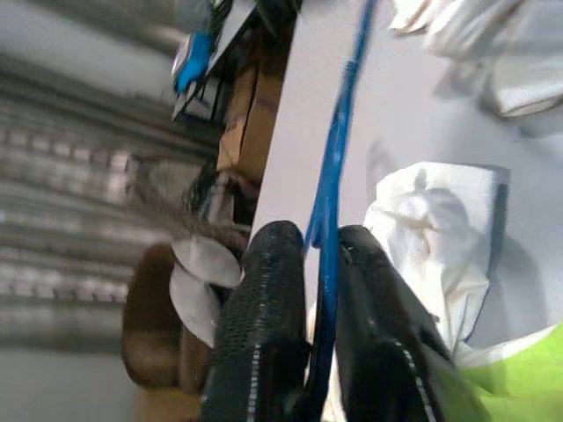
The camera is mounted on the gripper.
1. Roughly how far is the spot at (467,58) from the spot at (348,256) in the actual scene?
9.3 inches
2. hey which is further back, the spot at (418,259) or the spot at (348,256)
The spot at (418,259)
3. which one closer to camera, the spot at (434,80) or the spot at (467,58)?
The spot at (467,58)
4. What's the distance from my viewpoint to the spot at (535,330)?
7.8 inches
